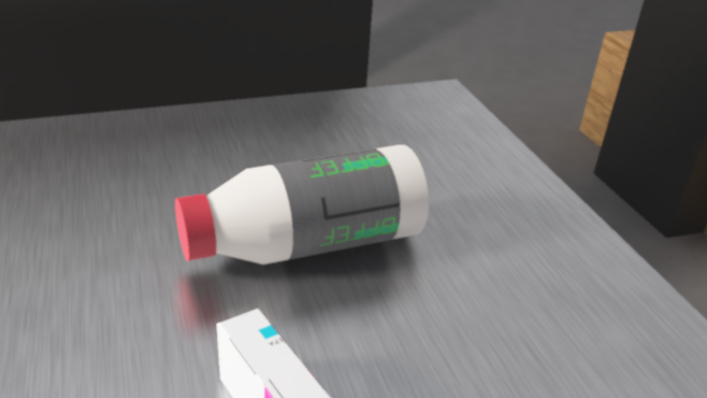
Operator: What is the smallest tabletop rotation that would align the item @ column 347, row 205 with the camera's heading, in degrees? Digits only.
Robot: 66
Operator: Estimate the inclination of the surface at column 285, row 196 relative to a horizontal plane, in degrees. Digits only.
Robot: 37
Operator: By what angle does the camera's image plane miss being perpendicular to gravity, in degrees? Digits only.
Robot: 57
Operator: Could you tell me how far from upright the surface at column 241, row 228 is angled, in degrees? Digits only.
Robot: 20
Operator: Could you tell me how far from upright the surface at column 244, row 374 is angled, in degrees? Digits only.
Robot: 0
